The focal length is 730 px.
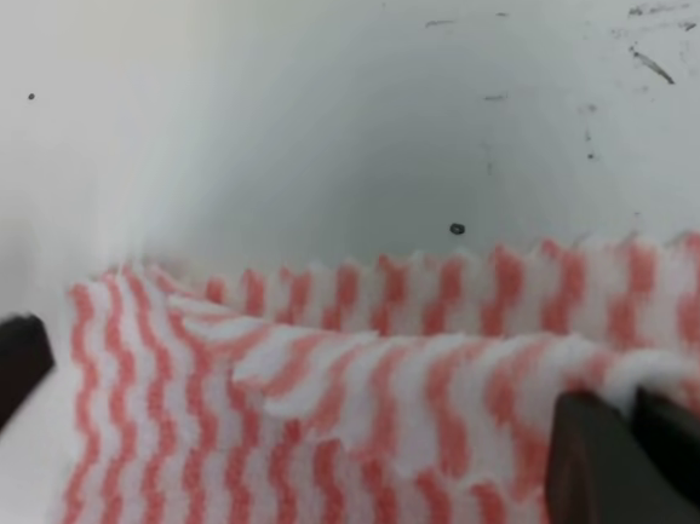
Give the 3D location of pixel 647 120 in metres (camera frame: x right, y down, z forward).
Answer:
(0.070, -0.033, 0.180)

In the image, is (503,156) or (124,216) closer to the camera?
(503,156)

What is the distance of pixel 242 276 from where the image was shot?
21.7 cm

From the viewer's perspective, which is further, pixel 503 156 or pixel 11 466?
pixel 11 466

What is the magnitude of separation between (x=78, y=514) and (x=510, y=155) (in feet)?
0.54

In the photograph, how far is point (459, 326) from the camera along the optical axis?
7.37 inches

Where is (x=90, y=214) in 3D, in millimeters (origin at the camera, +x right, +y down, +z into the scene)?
(-87, -16, 247)

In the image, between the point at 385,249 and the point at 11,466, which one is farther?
the point at 11,466

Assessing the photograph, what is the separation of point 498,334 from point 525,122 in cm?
5.5

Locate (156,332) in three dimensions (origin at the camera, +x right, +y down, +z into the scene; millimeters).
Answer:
(-58, 21, 220)

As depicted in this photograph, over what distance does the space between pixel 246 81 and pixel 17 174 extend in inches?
3.81

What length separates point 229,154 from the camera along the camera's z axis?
0.749ft

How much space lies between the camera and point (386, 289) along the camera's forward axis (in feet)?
0.65

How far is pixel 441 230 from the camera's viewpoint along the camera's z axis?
195 mm

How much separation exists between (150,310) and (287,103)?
7.5 cm

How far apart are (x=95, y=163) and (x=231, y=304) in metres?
0.08

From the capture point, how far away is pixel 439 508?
0.17 metres

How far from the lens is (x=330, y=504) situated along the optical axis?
0.589 feet

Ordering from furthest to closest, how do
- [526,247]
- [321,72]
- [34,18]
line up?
1. [34,18]
2. [321,72]
3. [526,247]

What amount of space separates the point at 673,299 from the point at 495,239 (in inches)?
1.71

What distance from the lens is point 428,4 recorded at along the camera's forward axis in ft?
0.69

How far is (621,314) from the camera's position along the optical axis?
17.2cm

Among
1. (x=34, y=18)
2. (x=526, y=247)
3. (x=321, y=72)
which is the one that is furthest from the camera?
(x=34, y=18)
